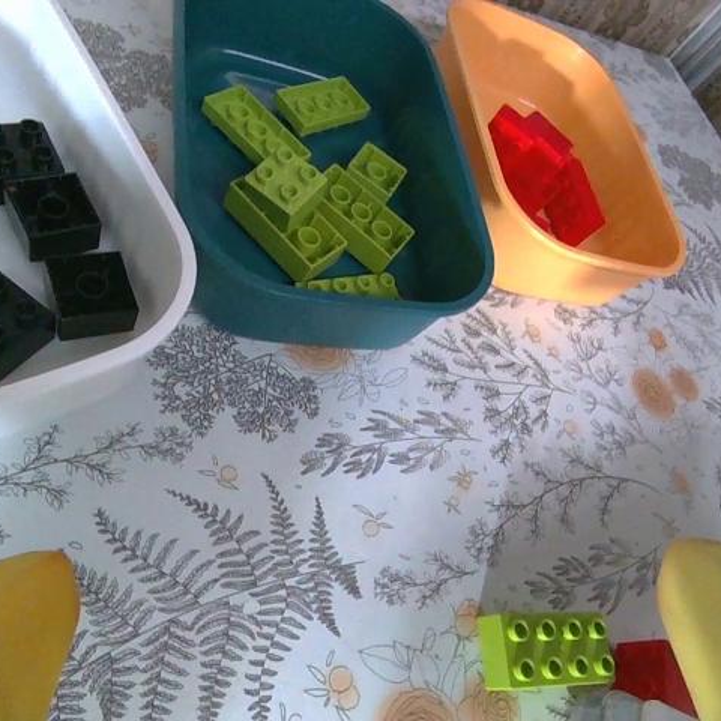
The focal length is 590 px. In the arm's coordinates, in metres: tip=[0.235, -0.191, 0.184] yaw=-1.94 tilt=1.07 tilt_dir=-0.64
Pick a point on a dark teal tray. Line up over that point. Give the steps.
Dark teal tray: pixel (322, 316)
Spot straight below the gripper: (177, 660)
Offset right in the picture ≈ 0.037 m
Offset up in the picture ≈ 0.140 m
Picture right, in the arm's axes = (cos(yaw), sin(yaw)) = (cos(-1.94), sin(-1.94)) = (-0.361, -0.933)
Picture up, in the arm's axes = (-sin(yaw), cos(yaw)) = (0.933, -0.361)
Move = offset right × picture right + offset up × picture up = 0.037 × (-0.361, -0.933) + 0.140 × (0.933, -0.361) = (0.117, -0.085) m
Target = tip + move = (0.235, -0.191) + (0.117, -0.085) = (0.352, -0.276) m
Length of the move = √(0.117² + (-0.085)²) = 0.145 m
Already lined up (within 0.02 m)? 0.145 ≥ 0.02, so no
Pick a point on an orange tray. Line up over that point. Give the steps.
Orange tray: pixel (591, 277)
Spot straight below the gripper: (177, 660)
Offset right in the picture ≈ 0.218 m
Offset up in the picture ≈ 0.219 m
Picture right, in the arm's axes = (cos(yaw), sin(yaw)) = (cos(-1.94), sin(-1.94)) = (-0.361, -0.933)
Picture up, in the arm's axes = (-sin(yaw), cos(yaw)) = (0.933, -0.361)
Move = offset right × picture right + offset up × picture up = 0.218 × (-0.361, -0.933) + 0.219 × (0.933, -0.361) = (0.126, -0.282) m
Target = tip + move = (0.235, -0.191) + (0.126, -0.282) = (0.361, -0.473) m
Length of the move = √(0.126² + (-0.282)²) = 0.309 m
Already lined up (within 0.02 m)? 0.309 ≥ 0.02, so no
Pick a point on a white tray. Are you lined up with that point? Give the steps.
White tray: pixel (171, 256)
Spot straight below the gripper: (177, 660)
Offset right in the picture ≈ -0.033 m
Offset up in the picture ≈ 0.142 m
Picture right, in the arm's axes = (cos(yaw), sin(yaw)) = (cos(-1.94), sin(-1.94)) = (-0.361, -0.933)
Picture up, in the arm's axes = (-sin(yaw), cos(yaw)) = (0.933, -0.361)
Move = offset right × picture right + offset up × picture up = -0.033 × (-0.361, -0.933) + 0.142 × (0.933, -0.361) = (0.144, -0.020) m
Target = tip + move = (0.235, -0.191) + (0.144, -0.020) = (0.379, -0.211) m
Length of the move = √(0.144² + (-0.020)²) = 0.145 m
Lined up (within 0.02 m)? 0.145 ≥ 0.02, so no
